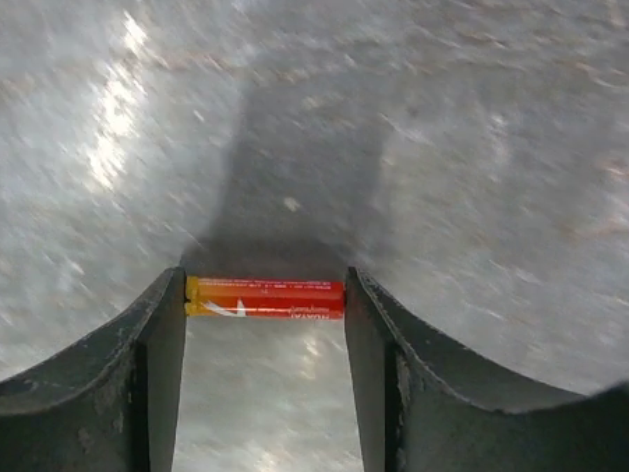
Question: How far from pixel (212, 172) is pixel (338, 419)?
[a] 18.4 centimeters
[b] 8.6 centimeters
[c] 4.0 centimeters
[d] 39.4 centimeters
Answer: b

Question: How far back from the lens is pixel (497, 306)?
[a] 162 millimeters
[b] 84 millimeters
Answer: a

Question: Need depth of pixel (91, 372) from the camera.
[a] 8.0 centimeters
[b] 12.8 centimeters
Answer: a

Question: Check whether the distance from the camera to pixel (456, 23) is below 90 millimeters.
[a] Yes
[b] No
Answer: b

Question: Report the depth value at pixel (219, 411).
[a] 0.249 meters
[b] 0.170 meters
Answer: b

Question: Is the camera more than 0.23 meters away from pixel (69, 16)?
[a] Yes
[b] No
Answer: b

